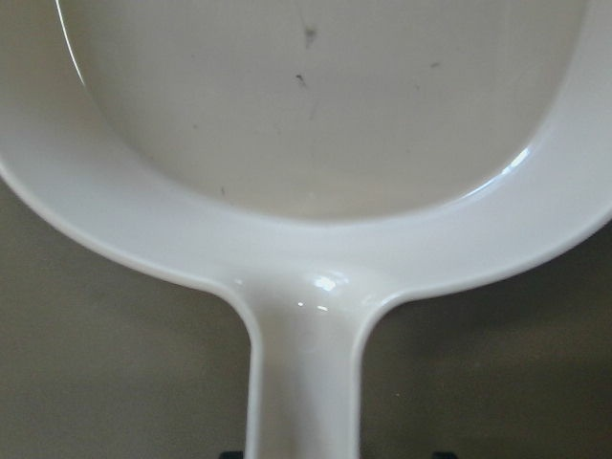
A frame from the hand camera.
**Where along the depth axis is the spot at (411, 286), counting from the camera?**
About 6.9 in.

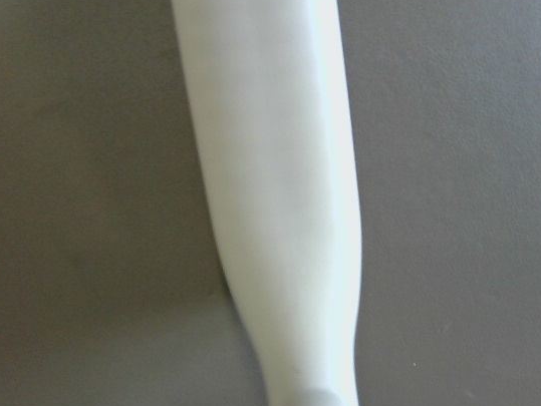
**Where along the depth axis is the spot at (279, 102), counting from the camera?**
About 4.4 in.

